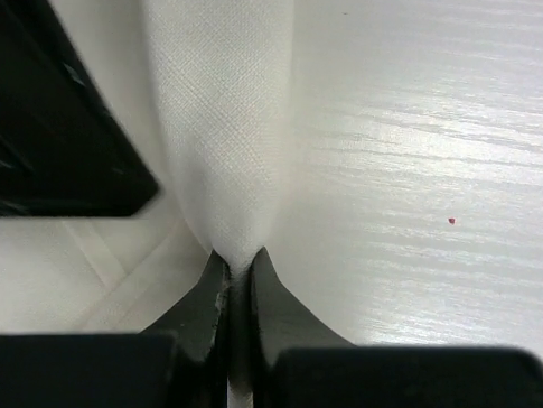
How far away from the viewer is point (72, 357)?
0.033 meters

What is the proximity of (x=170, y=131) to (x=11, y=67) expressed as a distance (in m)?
0.058

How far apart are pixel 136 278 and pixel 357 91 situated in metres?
0.103

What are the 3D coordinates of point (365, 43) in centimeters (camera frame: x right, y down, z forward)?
(3.2, -5.5, 15.1)

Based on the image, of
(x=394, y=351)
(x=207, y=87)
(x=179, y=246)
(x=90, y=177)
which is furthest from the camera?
(x=179, y=246)

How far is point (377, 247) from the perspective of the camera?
15.1 centimetres

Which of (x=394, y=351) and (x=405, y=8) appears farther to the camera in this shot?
(x=405, y=8)

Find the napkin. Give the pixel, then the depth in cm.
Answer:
[217,100], 13.8 cm

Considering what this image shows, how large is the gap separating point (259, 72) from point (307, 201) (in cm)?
4.6

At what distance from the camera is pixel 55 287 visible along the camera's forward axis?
16.2 centimetres

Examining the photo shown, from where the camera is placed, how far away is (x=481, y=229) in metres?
0.148

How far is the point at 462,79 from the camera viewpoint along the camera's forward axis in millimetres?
148

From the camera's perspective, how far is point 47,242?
0.162 metres

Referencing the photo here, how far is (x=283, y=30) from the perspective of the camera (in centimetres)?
14.6

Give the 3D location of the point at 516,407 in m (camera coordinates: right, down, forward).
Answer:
(0.018, 0.015, 0.032)

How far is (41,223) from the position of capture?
0.533 ft

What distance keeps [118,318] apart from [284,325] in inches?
3.86

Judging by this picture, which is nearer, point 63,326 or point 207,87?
point 207,87
